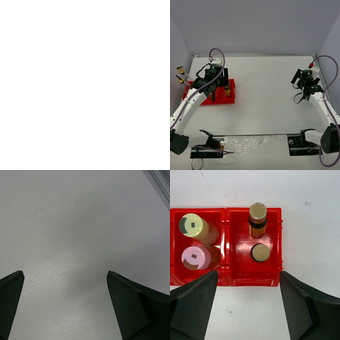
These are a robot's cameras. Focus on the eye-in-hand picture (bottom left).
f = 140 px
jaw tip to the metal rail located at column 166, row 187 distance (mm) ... 332
